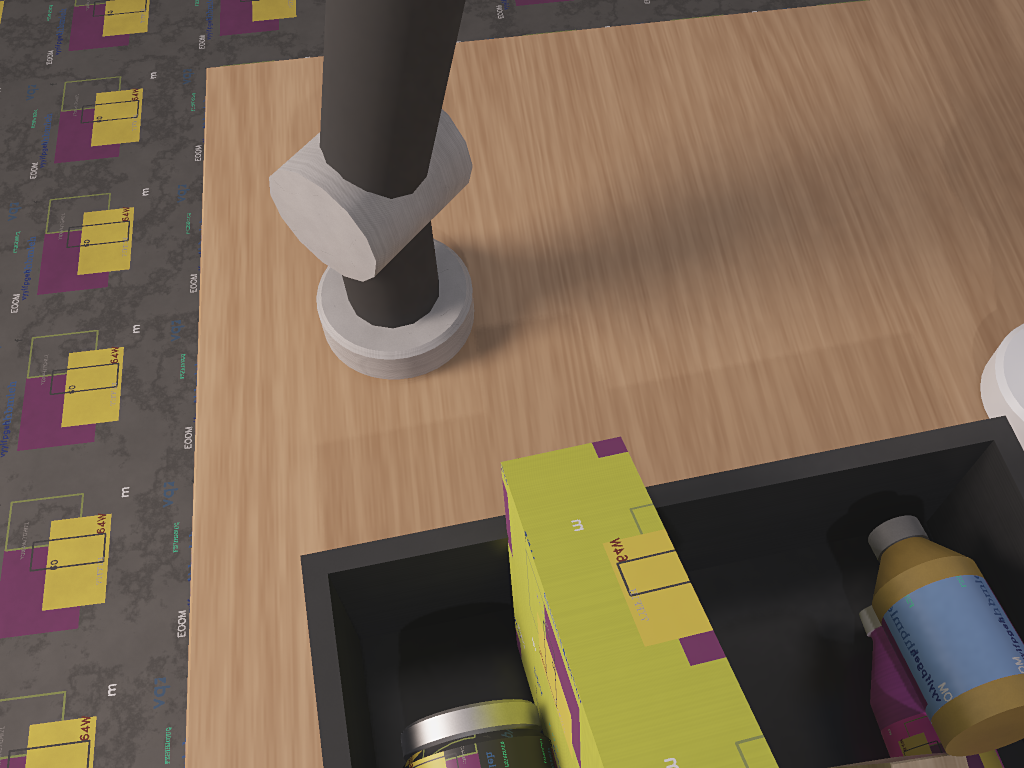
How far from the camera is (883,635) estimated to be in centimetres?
60.9

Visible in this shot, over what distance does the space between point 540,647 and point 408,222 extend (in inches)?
10.34

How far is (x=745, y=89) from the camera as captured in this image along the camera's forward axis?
890 mm

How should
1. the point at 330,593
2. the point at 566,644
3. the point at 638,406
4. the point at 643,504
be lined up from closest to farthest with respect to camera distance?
the point at 566,644
the point at 643,504
the point at 330,593
the point at 638,406

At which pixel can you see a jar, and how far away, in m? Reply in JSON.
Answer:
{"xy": [479, 738], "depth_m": 0.515}

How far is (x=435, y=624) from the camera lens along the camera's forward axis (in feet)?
2.147

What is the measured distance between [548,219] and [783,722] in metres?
0.409

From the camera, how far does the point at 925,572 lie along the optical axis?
1.782ft

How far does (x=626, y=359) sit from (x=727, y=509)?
0.629 feet

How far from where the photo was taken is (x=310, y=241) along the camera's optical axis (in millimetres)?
655

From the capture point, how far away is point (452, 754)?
511mm

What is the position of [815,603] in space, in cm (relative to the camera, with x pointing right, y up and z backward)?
(19.1, -13.8, -65.7)

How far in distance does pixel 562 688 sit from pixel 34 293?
67.41 inches

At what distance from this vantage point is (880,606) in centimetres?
55.9

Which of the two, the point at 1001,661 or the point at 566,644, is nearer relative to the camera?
the point at 566,644

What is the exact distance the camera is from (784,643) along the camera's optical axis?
64.4 centimetres

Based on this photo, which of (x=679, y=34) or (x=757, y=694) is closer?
(x=757, y=694)

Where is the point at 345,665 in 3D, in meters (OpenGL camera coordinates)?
(-0.088, -0.149, -0.552)
